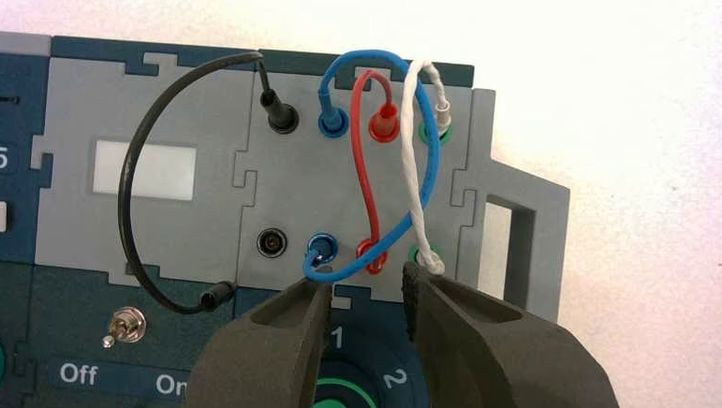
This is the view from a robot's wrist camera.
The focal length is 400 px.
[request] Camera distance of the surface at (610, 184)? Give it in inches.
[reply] About 10.6in
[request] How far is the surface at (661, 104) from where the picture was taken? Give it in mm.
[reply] About 269mm
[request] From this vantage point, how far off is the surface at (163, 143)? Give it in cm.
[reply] About 18.2cm
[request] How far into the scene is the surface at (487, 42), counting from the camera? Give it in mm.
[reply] About 269mm
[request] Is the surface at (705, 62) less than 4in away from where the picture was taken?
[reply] No
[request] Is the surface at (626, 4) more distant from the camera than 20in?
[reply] No
